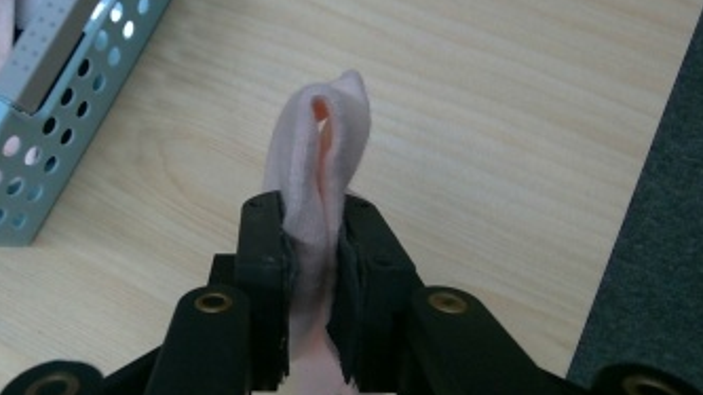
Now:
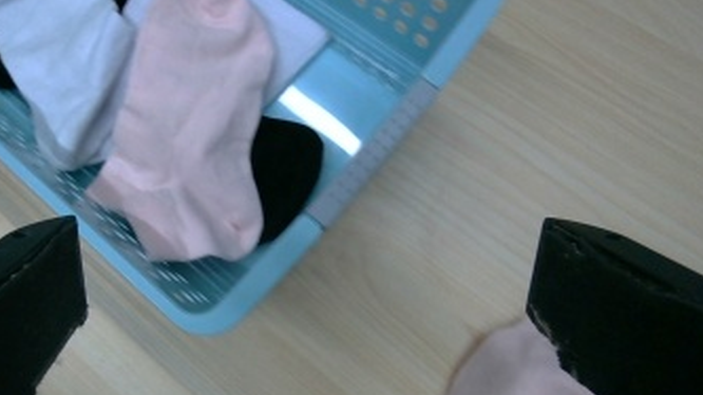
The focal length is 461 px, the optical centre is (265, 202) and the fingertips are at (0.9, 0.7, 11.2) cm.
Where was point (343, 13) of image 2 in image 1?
out of view
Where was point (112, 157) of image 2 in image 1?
out of view
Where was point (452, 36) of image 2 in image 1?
out of view
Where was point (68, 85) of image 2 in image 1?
out of view
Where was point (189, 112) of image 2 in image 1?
out of view
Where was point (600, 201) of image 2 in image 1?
[408, 31]
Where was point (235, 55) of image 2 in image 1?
out of view
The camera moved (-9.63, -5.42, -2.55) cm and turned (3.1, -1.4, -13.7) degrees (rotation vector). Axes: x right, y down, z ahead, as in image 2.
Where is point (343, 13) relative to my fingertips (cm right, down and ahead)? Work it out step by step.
Same point in image 1: out of view, so can't triangulate
Depth ≈ 29.4 cm
Right of the camera = (x - centre x) × depth / focal length = (343 - 265) × 29.4 / 461 = 5.0 cm
Down from the camera = (y - centre y) × depth / focal length = (13 - 202) × 29.4 / 461 = -12.1 cm
From the fingertips = (right, down, depth) - fingertips = (5.0, -12.1, 29.4) - (0.9, 0.7, 11.2) = (4.1, -12.8, 18.2) cm
If I closed now, would that point be between the fingertips? no
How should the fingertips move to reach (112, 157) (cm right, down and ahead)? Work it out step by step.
Same point in image 1: out of view, so can't triangulate
Depth ≈ 24.9 cm
Right of the camera = (x - centre x) × depth / focal length = (112 - 265) × 24.9 / 461 = -8.3 cm
Down from the camera = (y - centre y) × depth / focal length = (157 - 202) × 24.9 / 461 = -2.4 cm
From the fingertips = (right, down, depth) - fingertips = (-8.3, -2.4, 24.9) - (0.9, 0.7, 11.2) = (-9.2, -3.1, 13.7) cm
If I closed now, would that point be between the fingertips? no
